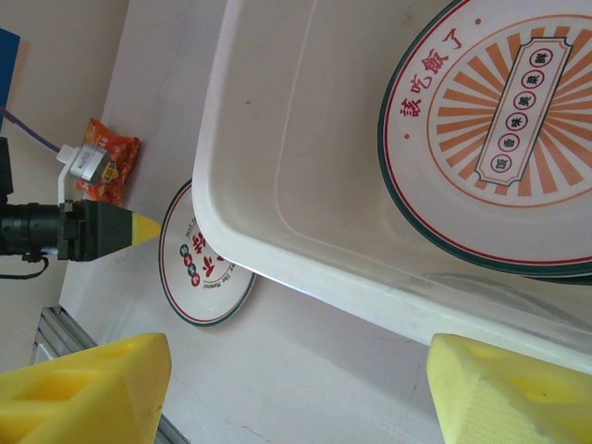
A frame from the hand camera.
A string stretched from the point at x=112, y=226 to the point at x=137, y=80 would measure 35 cm.
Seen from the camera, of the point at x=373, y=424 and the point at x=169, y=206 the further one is the point at x=169, y=206.
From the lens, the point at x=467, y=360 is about 8 cm away.
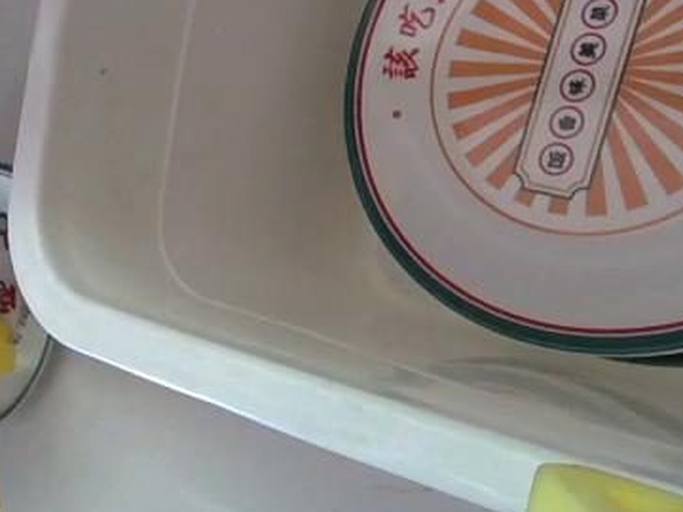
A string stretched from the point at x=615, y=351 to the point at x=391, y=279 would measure 12 cm.
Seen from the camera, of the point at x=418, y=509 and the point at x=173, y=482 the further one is the point at x=173, y=482.
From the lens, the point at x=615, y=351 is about 24 cm away.
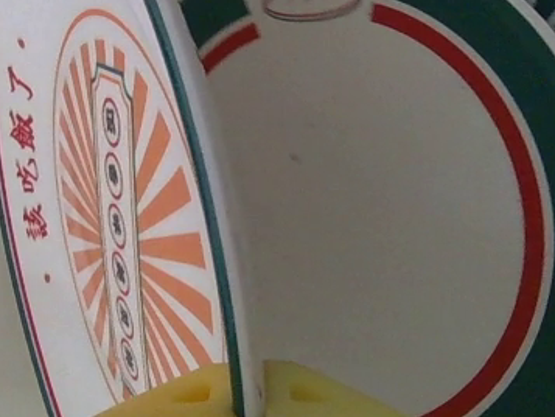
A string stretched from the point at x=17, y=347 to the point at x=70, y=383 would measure 4 cm.
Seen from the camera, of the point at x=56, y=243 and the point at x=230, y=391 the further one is the point at x=56, y=243.
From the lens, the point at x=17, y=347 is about 22 cm away.
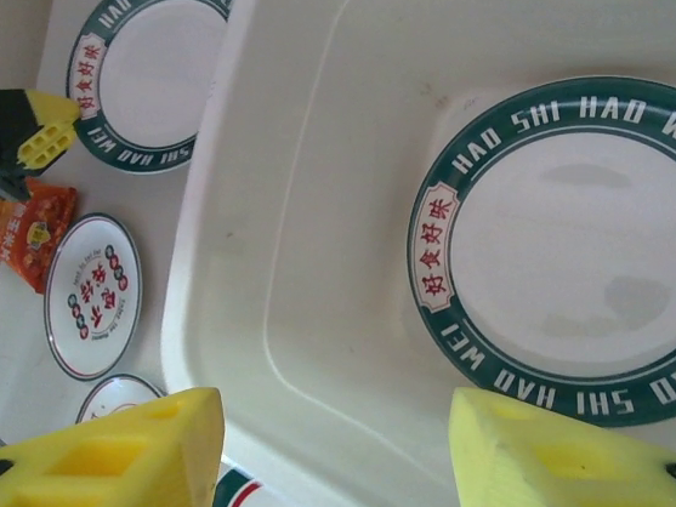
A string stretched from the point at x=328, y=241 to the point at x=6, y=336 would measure 58 cm.
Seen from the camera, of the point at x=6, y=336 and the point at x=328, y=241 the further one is the point at x=6, y=336.
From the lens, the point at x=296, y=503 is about 16 cm away.
